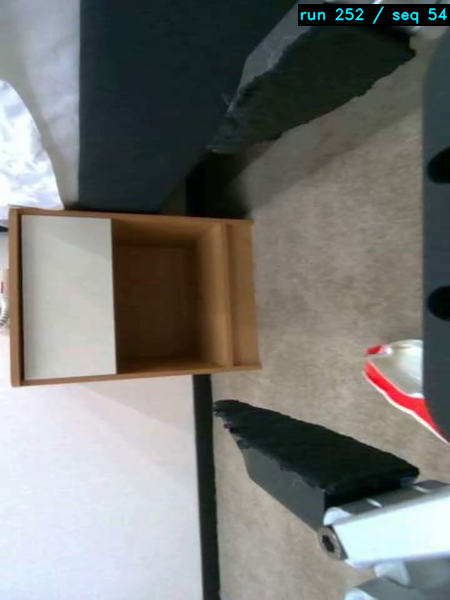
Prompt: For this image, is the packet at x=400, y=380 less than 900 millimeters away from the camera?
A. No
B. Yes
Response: B

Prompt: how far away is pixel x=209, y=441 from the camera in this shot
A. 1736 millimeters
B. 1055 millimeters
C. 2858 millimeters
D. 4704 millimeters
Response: B

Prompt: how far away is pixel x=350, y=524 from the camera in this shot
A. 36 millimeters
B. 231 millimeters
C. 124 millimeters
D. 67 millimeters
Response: D

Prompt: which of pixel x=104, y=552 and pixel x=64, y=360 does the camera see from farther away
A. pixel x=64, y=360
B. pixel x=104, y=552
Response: B

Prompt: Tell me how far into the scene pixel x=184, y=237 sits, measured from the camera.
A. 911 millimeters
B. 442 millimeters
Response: A

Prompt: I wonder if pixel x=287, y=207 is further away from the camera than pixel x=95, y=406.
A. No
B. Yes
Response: A

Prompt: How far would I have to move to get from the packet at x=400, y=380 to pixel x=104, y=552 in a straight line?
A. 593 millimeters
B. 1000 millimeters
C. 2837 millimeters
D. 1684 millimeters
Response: B

